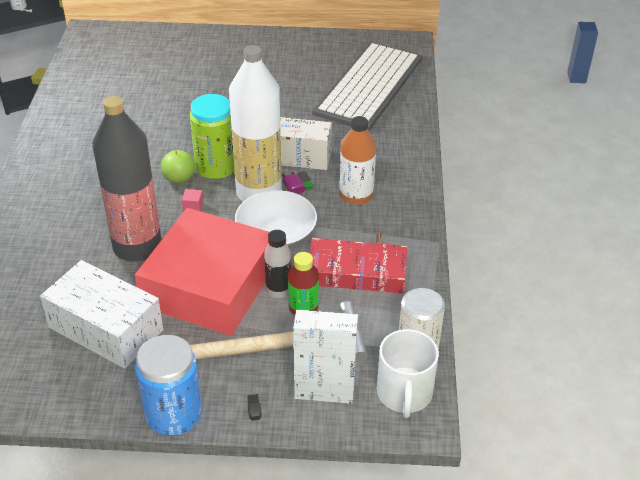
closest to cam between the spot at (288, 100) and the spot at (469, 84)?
spot at (288, 100)

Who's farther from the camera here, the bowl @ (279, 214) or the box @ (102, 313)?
bowl

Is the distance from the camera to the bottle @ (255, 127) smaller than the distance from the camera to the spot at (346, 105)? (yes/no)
yes

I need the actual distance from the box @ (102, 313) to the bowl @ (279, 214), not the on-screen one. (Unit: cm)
42

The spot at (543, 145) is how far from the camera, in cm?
303

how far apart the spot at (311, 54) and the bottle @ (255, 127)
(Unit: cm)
56

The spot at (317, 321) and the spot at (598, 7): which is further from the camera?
spot at (598, 7)

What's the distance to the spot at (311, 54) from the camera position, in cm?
217

